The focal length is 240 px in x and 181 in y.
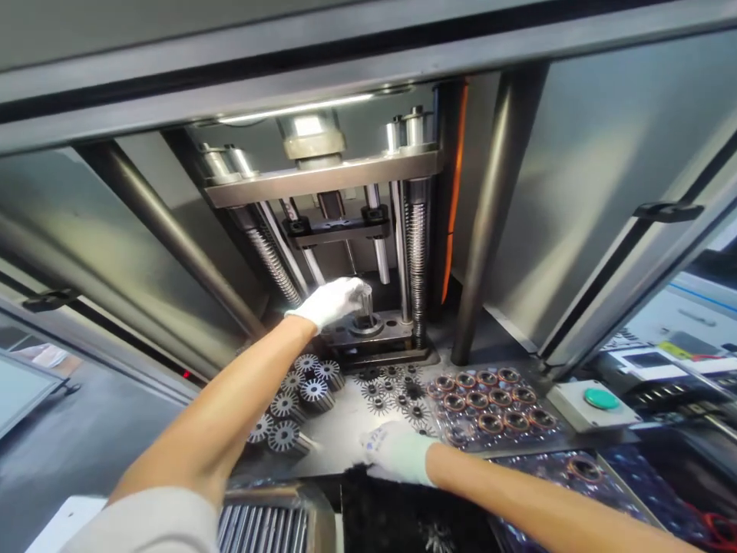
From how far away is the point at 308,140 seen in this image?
0.256m

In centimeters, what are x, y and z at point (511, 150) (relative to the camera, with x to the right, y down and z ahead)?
(13.9, -16.3, 24.8)

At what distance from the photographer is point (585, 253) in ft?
1.363

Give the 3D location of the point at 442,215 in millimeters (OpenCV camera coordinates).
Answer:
(133, -149, 458)

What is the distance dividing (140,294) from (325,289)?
333 mm

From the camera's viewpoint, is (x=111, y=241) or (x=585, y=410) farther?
(x=585, y=410)

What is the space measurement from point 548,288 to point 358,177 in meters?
0.480

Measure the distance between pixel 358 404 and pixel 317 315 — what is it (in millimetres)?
314

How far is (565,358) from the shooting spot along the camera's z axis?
46.0 centimetres

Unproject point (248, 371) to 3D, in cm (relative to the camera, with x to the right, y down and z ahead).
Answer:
(-12.1, 12.8, 23.2)

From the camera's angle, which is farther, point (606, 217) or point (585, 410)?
point (585, 410)

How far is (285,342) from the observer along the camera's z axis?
0.283 meters

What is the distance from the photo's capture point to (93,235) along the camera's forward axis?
1.077 feet

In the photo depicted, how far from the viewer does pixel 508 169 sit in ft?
0.856

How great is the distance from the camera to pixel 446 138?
1.196 feet

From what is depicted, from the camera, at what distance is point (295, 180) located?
10.14 inches

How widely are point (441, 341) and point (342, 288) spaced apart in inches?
14.73

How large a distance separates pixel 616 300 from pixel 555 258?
16.5 centimetres

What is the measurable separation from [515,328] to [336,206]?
2.026 feet

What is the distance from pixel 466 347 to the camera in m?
0.534
